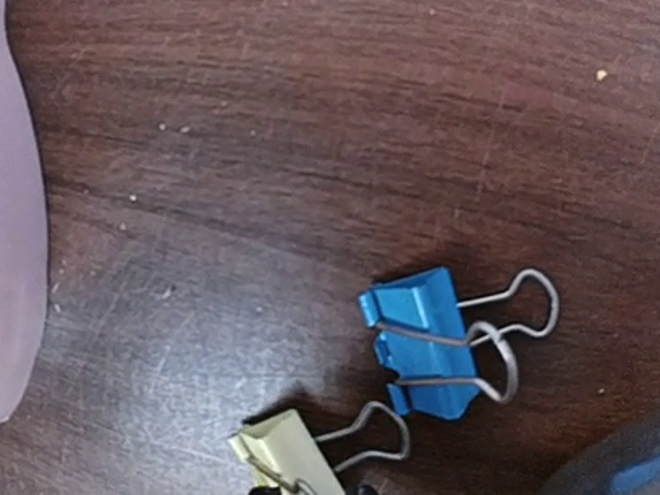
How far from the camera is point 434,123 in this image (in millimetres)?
98

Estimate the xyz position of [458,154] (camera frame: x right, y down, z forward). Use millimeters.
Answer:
(24, -17, 98)

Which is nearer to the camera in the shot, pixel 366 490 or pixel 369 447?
pixel 366 490

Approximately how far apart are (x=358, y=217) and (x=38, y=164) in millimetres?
76

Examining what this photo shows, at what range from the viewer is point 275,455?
104 mm

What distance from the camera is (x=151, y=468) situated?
0.122m

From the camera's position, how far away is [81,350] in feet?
0.398

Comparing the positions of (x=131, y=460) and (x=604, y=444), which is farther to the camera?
(x=131, y=460)

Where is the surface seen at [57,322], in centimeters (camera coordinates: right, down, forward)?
(-6.6, 1.9, 12.2)

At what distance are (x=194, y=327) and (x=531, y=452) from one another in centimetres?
7.5

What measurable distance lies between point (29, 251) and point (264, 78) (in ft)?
0.221

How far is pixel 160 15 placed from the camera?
0.106m

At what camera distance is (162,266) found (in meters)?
0.113

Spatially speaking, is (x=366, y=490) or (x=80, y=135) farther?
(x=80, y=135)

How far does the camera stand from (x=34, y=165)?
11.5cm

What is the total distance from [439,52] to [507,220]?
0.034 meters

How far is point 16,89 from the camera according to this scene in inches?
4.47

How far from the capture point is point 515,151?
0.096 metres

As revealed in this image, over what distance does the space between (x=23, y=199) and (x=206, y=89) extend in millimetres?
50

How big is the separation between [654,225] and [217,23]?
0.313 feet

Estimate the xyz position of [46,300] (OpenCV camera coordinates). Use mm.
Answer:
(-69, 14, 121)
